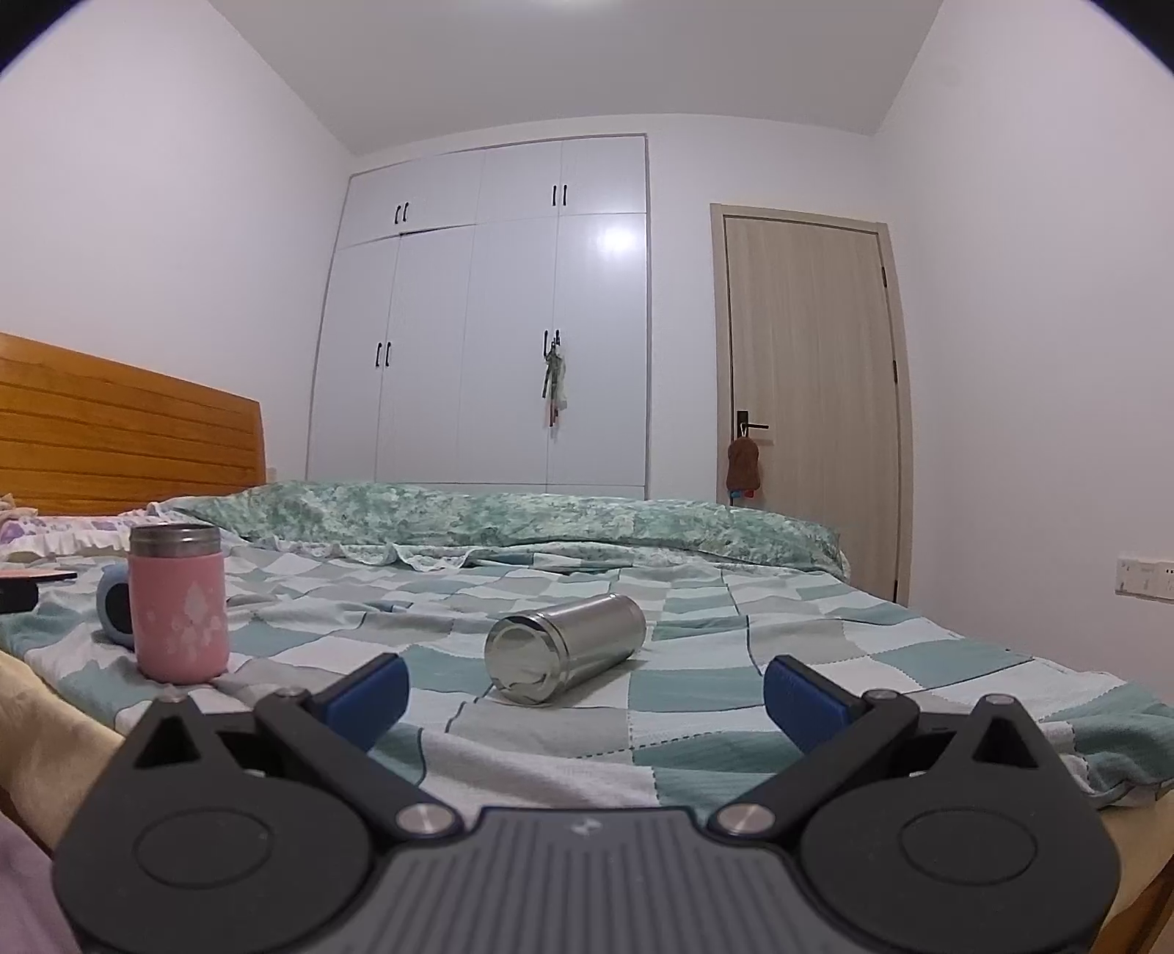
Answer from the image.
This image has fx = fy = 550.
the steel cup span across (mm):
61
